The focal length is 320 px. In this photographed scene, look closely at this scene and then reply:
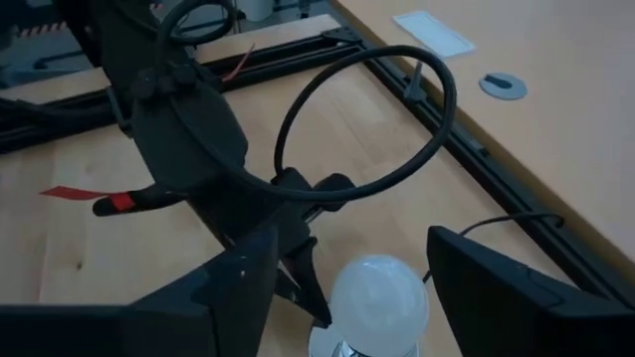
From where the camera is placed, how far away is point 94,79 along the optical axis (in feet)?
1.871

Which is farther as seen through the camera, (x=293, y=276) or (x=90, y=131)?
(x=90, y=131)

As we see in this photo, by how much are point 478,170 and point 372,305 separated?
0.286 metres

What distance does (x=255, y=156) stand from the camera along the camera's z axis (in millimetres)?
444

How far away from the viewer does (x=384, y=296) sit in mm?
183

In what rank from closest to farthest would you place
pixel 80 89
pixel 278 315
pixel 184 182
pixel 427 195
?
pixel 184 182
pixel 278 315
pixel 427 195
pixel 80 89

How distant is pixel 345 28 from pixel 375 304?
0.561 m

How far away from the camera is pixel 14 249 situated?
1.216ft

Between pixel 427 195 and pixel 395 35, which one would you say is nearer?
pixel 427 195

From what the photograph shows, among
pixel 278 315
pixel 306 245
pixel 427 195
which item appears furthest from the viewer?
pixel 427 195

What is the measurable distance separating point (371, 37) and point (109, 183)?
1.696ft

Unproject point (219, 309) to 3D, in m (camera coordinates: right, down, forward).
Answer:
(-0.019, 0.025, 0.062)

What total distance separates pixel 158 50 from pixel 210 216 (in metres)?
0.117

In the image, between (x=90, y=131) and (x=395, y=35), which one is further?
(x=395, y=35)

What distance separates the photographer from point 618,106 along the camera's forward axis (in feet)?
1.547

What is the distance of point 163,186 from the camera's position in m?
0.185

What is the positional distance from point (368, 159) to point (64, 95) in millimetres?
520

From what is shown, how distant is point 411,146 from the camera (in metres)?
0.444

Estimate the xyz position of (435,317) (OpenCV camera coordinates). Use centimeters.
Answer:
(11.3, 13.3, 30.6)

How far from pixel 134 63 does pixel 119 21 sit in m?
0.029

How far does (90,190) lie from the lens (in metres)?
0.420

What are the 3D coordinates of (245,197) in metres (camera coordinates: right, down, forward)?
(-0.053, 0.014, 0.239)

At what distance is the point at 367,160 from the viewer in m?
0.432
